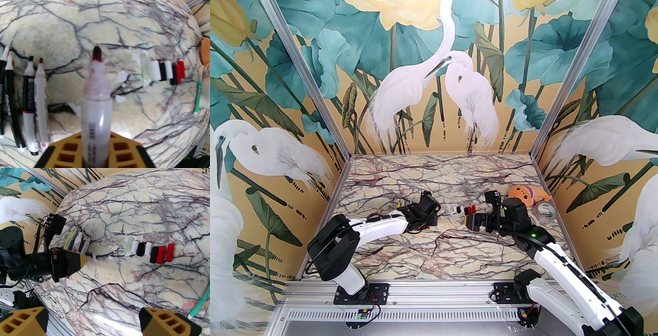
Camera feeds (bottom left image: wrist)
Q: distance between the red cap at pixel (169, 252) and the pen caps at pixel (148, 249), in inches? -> That's roughly 2.1 in.
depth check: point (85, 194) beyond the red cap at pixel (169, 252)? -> Yes
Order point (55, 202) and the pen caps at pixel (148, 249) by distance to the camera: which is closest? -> Going with the pen caps at pixel (148, 249).
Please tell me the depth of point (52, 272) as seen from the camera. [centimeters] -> Point (52, 272) sits about 22.5 cm away.
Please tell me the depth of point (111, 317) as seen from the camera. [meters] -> I'd estimate 0.238 m.
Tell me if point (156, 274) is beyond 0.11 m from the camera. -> Yes
